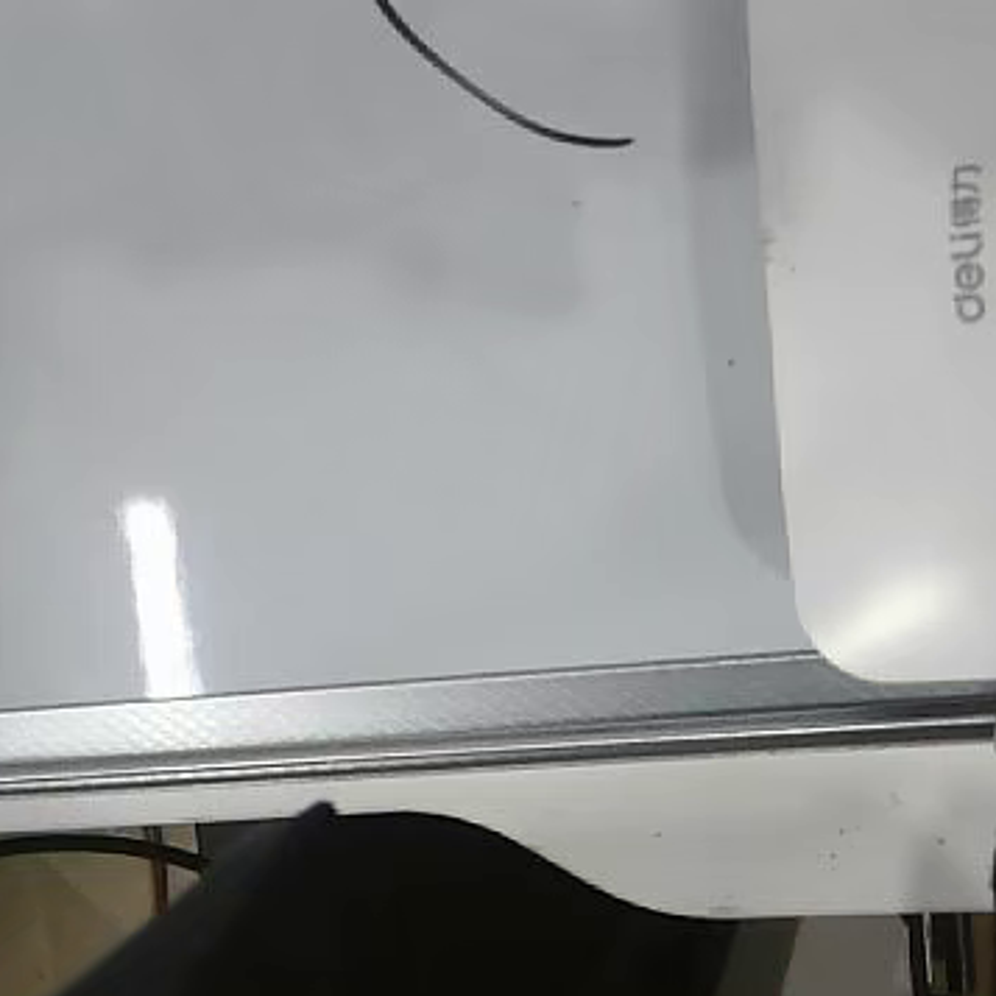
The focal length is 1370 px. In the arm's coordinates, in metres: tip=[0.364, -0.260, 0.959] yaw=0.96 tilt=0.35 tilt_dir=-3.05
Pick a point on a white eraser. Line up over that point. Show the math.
White eraser: pixel (983, 338)
Going straight down, the gripper lands at: (806, 646)
Offset right in the picture: about 0.029 m
Offset up in the picture: about 0.053 m
Picture right, in the arm's axes = (cos(yaw), sin(yaw)) = (cos(0.96), sin(0.96)) = (0.574, 0.819)
Picture up, in the arm's axes = (-sin(yaw), cos(yaw)) = (-0.819, 0.574)
Move = offset right * picture right + offset up * picture up = 0.029 * (0.574, 0.819) + 0.053 * (-0.819, 0.574) = (-0.027, 0.054) m
New position = tip + move = (0.364, -0.260) + (-0.027, 0.054) = (0.337, -0.206) m
Length of the move = sqrt((-0.027)^2 + 0.054^2) = 0.060 m
Lined up already (within 0.02 m)? 0.060 >= 0.02, so no
